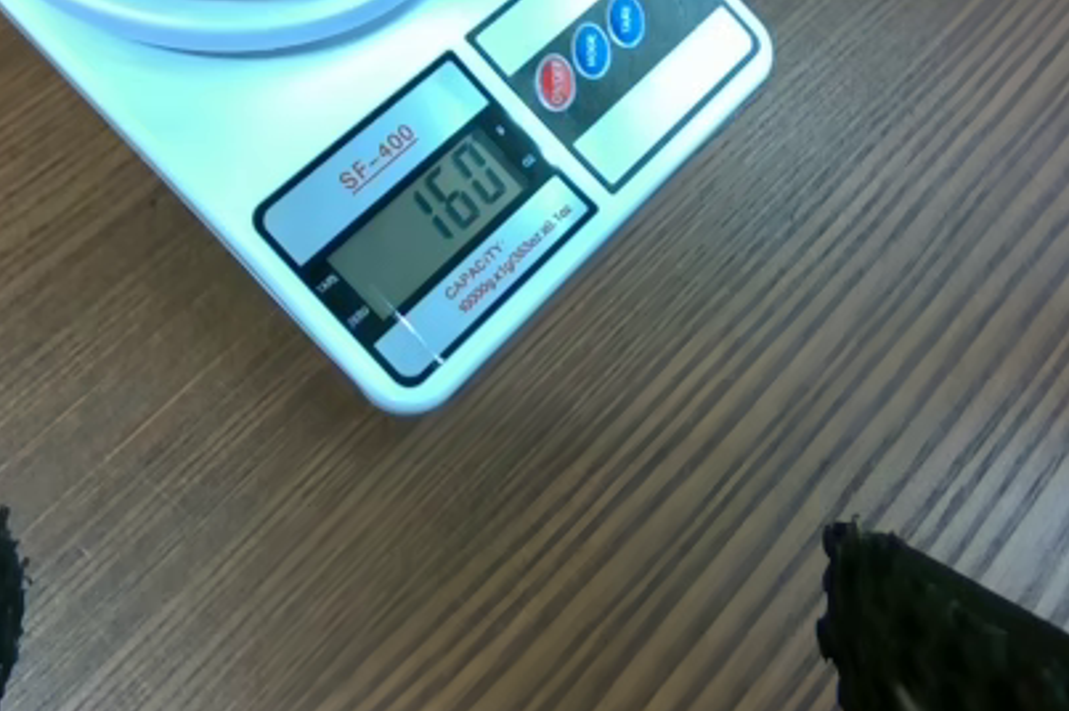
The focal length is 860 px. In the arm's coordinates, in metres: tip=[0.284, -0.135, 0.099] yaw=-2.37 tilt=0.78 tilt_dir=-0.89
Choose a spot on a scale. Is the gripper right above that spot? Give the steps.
Scale: pixel (465, 184)
Where the gripper would land: (388, 557)
Gap right in the image ≈ 0.015 m
Gap up in the image ≈ 0.087 m
Image right, in the arm's axes = (cos(yaw), sin(yaw)) = (cos(-2.37), sin(-2.37)) = (-0.717, -0.697)
Image up, in the arm's axes = (-sin(yaw), cos(yaw)) = (0.697, -0.717)
Move = gap right · image right + gap up · image up = 0.015 · (-0.717, -0.697) + 0.087 · (0.697, -0.717) = (0.050, -0.073) m
Goal = tip + move = (0.284, -0.135) + (0.050, -0.073) = (0.334, -0.208) m
Length of the move = √(0.050² + (-0.073)²) = 0.088 m
Lined up (within 0.02 m)? 0.088 ≥ 0.02, so no
